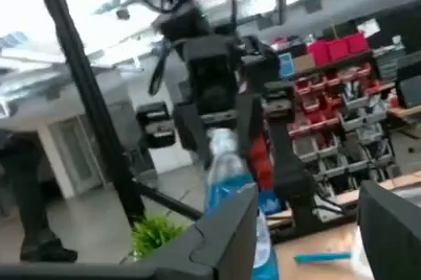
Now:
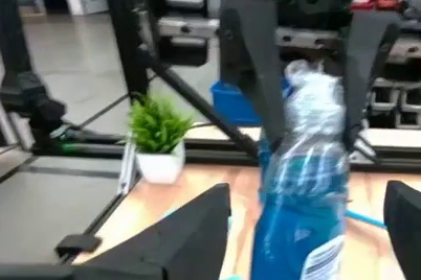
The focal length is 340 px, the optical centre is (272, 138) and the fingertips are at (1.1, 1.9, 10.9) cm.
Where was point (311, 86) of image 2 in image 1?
[217, 134]
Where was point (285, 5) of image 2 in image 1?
[203, 104]
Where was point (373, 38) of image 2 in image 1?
[247, 105]
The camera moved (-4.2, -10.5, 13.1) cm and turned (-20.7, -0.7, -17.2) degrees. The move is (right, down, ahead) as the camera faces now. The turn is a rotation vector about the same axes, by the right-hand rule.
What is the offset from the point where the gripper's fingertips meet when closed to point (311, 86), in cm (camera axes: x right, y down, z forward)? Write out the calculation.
Same point in image 1: (217, 134)
Lens distortion: small
With the camera's turn undone = (217, 134) rotated by (20.7, 0.7, 17.2) degrees = (240, -10)
Disparity in y = -10 - 86 = -96 px
Pixels from centre = -10 - 138 = -148 px
Depth = (focal length * move down - pixels from centre * move ahead) / disparity = (340 * (-10.5) - (-148) * 13.1) / (-96) = (-3570 - (-1938.8)) / (-96) = -1631.2 / (-96) = 17.0 cm
Right of the camera = (x - centre x) * depth / focal length = (311 - 272) * 17.0 / 340 = 1.9 cm
Down from the camera = (y - centre y) * depth / focal length = (86 - 138) * 17.0 / 340 = -2.6 cm
From the fingertips = (right, down, depth) - fingertips = (1.9, -2.6, 17.0) - (1.1, 1.9, 10.9) = (0.8, -4.5, 6.1) cm
Between the fingers? no
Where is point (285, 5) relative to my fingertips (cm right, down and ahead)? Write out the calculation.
Same point in image 1: (203, 104)
Lens distortion: small
With the camera's turn undone = (203, 104) rotated by (20.7, 0.7, 17.2) degrees = (234, -50)
Disparity in y = -50 - 5 = -55 px
Pixels from centre = -50 - 138 = -188 px
Depth = (focal length * move down - pixels from centre * move ahead) / disparity = (340 * (-10.5) - (-188) * 13.1) / (-55) = (-3570 - (-2462.8)) / (-55) = -1107.2 / (-55) = 20.1 cm
Right of the camera = (x - centre x) * depth / focal length = (285 - 272) * 20.1 / 340 = 0.8 cm
Down from the camera = (y - centre y) * depth / focal length = (5 - 138) * 20.1 / 340 = -7.9 cm
From the fingertips = (right, down, depth) - fingertips = (0.8, -7.9, 20.1) - (1.1, 1.9, 10.9) = (-0.3, -9.8, 9.2) cm
Between the fingers? no
